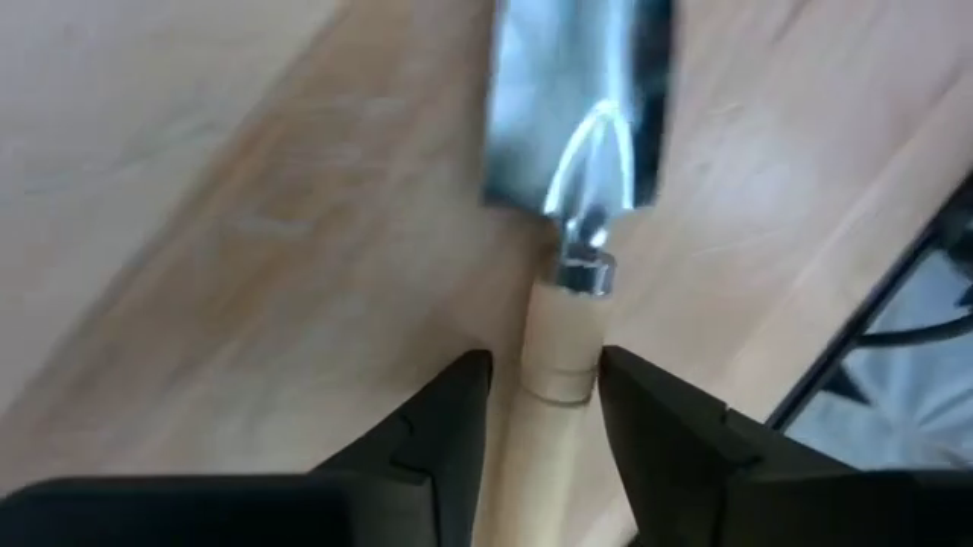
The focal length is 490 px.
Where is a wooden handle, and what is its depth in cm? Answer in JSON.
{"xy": [566, 313], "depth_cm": 8.9}
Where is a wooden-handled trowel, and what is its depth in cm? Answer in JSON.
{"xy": [583, 50], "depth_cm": 7.7}
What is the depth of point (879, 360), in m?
0.16
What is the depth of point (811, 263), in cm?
12.4
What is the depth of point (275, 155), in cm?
6.8
